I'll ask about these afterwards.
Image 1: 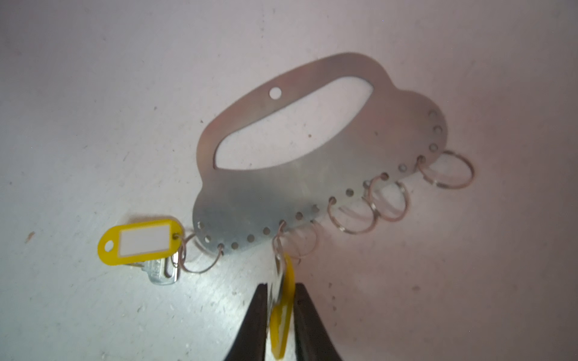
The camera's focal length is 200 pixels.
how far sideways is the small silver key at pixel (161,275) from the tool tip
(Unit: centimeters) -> About 7.1 cm left, I think.
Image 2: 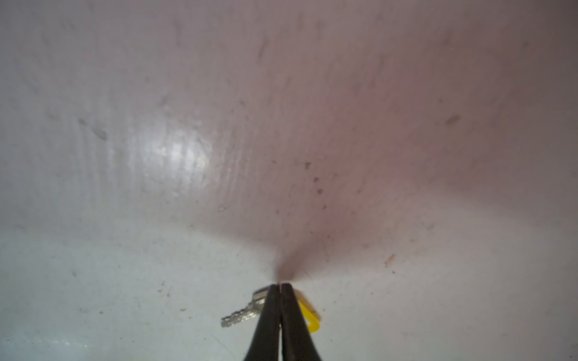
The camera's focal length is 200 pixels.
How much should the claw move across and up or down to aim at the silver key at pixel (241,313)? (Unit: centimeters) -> Slide 2.0 cm left and 3.3 cm down.
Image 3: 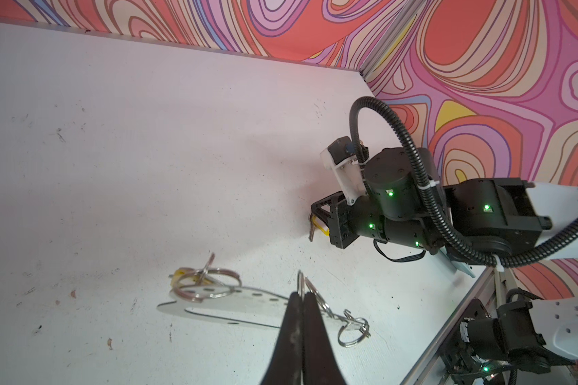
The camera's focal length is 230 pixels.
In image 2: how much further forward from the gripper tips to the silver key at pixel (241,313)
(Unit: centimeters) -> Roughly 1.2 cm.
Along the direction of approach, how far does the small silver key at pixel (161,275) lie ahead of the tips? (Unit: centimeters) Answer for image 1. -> 2.7 cm forward.
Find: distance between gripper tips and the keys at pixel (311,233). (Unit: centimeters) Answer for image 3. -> Close to 32.9 cm.
